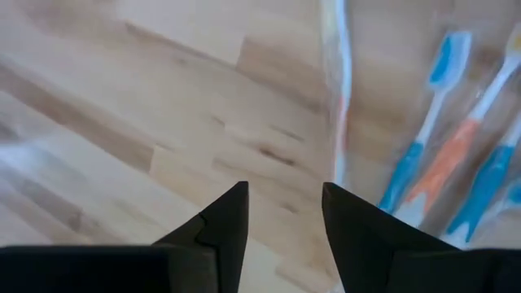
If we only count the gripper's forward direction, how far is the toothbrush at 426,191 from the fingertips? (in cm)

5.1

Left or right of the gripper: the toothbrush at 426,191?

right

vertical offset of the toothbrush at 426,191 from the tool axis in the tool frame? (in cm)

2.9 down

